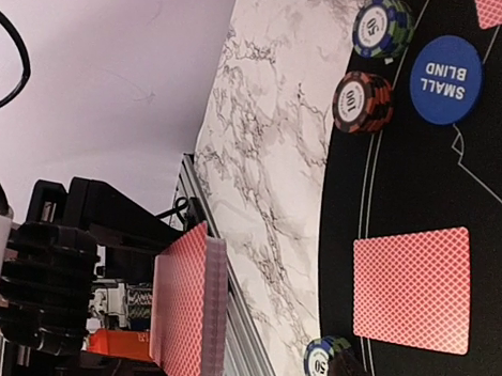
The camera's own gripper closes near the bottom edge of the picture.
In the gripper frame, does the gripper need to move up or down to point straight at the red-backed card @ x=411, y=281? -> down
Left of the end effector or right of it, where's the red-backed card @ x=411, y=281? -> right
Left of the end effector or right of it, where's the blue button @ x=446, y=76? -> right
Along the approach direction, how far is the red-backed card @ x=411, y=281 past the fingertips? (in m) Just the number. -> 0.079
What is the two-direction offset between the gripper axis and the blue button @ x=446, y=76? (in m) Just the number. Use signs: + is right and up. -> (0.113, 0.069)
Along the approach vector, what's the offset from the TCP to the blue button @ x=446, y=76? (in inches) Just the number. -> 4.3
